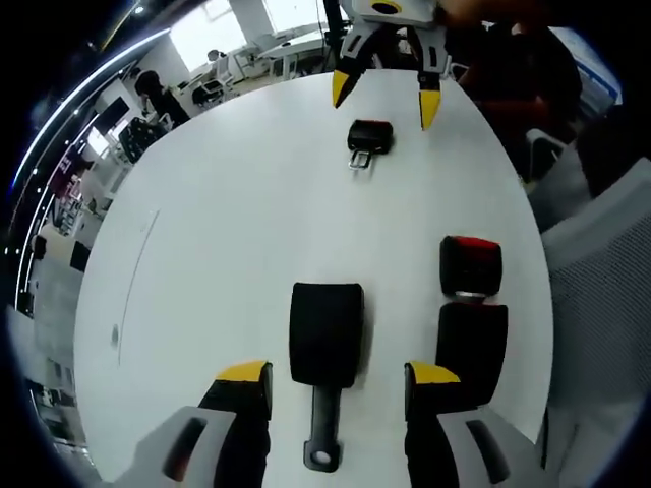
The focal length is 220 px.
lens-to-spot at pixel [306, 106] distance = 31.5 cm.
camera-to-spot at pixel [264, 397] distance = 7.7 cm.
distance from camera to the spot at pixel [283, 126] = 29.5 cm.
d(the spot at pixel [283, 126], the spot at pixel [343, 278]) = 27.3 cm.
